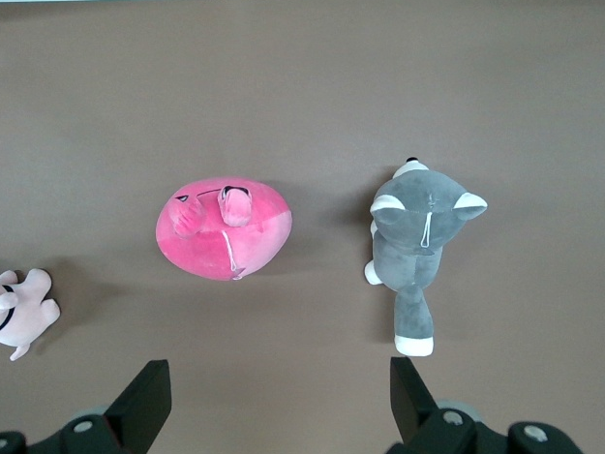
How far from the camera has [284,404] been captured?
0.64 m

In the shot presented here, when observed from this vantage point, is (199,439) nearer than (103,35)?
No

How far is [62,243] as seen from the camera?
0.62 m

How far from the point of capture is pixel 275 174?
60.6cm

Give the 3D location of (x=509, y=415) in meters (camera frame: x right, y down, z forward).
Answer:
(0.351, 0.320, 0.624)

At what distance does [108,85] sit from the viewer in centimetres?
60.4

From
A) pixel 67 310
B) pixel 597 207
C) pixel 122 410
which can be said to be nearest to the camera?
pixel 122 410

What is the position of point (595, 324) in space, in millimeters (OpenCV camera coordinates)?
(485, 162, 608)

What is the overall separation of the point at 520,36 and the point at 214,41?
1.575 feet

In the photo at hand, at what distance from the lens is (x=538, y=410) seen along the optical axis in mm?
622

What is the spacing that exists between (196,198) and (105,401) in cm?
43.9

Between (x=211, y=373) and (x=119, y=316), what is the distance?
7.22 inches

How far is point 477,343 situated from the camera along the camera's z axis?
0.62 metres

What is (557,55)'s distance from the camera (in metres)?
0.58

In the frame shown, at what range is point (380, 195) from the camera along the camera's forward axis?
46.8 cm

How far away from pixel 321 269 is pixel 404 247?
16.5 centimetres

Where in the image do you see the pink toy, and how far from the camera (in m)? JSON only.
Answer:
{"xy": [226, 232], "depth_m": 0.470}

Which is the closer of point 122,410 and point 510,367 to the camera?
point 122,410
